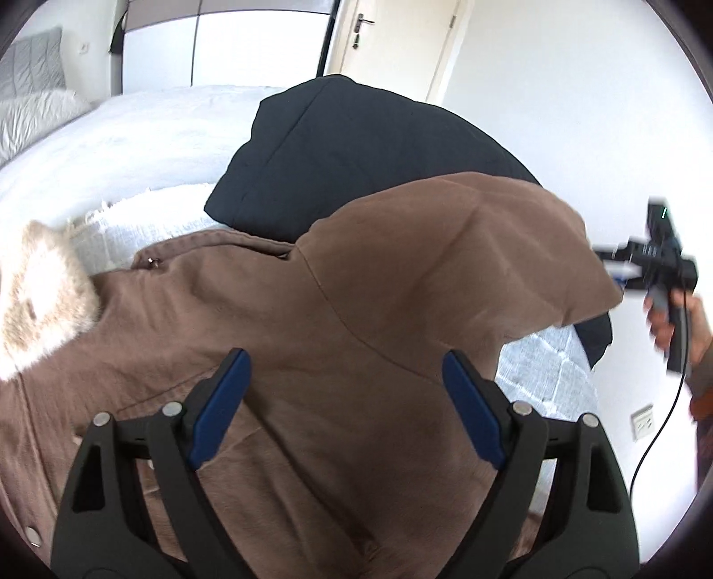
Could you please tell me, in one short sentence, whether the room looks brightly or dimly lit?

The room looks brightly lit.

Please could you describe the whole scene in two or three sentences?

A brown jacket with a fluffy, pale lining at the collar is spread out on a bed, with a dark garment partly beneath its sleeve. Two black gripper fingers with blue pads reach in from the bottom, and at the right a hand holds another black device with a cable, near the end of the sleeve. A white door and a light-coloured wall are in the background.

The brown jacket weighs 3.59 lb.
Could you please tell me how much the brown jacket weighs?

3.59 lb

Can you tell if the dark navy garment seen at (356, 147) is closer to the camera than the spot at (400, 332)?

no

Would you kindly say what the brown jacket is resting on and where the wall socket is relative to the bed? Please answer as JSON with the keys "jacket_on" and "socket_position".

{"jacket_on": "bed", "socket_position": "on the wall next to the bed"}

From where this photo was taken, how far away is the spot at (383, 65)?

1683 millimeters

